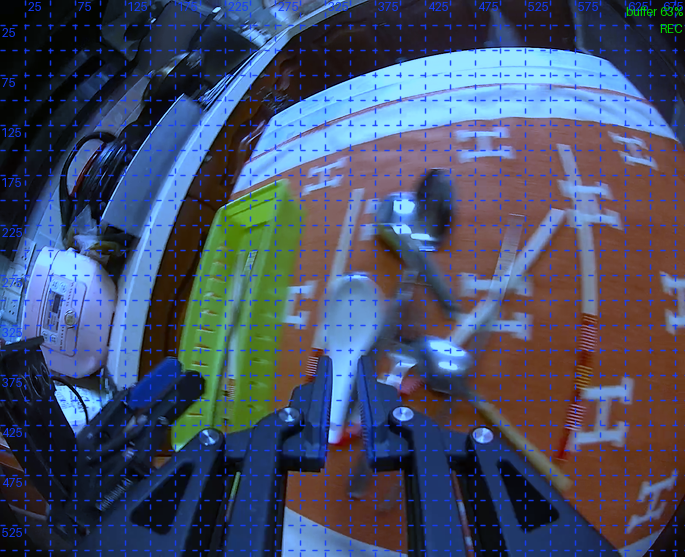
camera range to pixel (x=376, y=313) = 17.9 centimeters
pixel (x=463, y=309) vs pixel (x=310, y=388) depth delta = 6.1 centimeters
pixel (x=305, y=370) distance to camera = 20.9 centimeters
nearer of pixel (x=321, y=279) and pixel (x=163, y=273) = pixel (x=321, y=279)
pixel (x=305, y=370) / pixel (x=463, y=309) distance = 13.2 centimeters
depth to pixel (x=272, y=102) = 57.3 centimeters
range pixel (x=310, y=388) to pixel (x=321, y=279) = 14.1 centimeters
